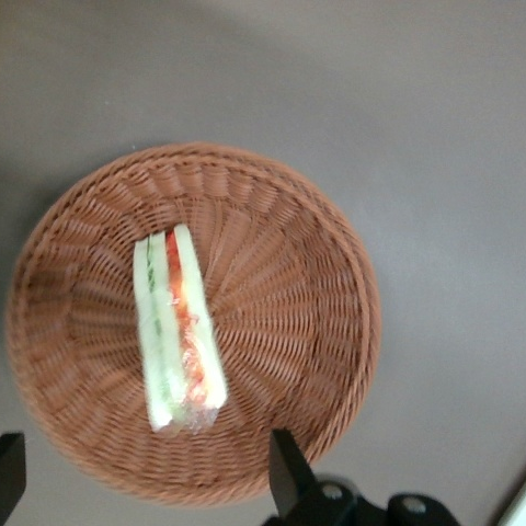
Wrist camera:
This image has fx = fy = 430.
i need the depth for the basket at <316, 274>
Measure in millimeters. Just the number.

361

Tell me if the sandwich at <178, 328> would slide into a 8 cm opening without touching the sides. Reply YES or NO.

YES

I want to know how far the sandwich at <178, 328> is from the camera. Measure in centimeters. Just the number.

28.7

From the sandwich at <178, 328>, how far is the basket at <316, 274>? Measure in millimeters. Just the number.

139

